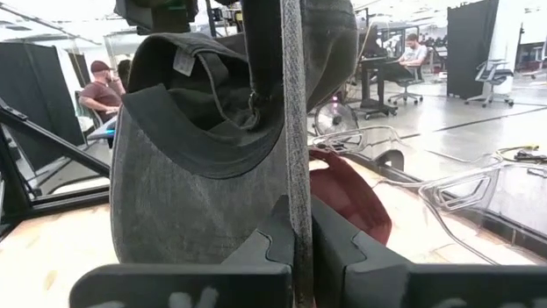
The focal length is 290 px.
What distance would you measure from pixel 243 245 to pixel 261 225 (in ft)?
0.041

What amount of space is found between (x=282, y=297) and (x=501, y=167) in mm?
417

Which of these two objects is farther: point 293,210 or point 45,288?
point 45,288

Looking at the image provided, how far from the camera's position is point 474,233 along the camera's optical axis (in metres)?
0.386

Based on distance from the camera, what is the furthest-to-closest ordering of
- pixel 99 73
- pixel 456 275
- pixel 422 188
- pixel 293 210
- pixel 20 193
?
pixel 99 73
pixel 20 193
pixel 422 188
pixel 293 210
pixel 456 275

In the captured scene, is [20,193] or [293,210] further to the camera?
[20,193]

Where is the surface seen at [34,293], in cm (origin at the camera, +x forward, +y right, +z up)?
(35.8, -30.6, -17.9)

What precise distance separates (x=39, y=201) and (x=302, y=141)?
28.66 inches

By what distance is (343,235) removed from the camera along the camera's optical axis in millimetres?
72

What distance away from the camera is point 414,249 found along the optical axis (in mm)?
369

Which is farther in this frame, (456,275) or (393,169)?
(393,169)

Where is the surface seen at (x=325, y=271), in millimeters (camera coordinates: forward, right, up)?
(72, 13, -30)

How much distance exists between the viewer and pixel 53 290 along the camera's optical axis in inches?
14.19

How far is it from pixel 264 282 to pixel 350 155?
0.662m

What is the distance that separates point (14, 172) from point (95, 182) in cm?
16.0

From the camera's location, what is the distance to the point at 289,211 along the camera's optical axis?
0.088 metres

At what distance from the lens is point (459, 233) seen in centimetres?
39.0

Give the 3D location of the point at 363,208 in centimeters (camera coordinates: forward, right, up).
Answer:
(35.4, 11.1, -6.8)

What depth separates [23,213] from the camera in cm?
56.1

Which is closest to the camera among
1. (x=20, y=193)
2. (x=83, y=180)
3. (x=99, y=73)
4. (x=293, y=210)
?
(x=293, y=210)

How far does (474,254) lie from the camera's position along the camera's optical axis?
1.151 ft

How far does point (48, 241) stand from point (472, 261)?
2.095ft

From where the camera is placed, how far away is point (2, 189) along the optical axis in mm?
525
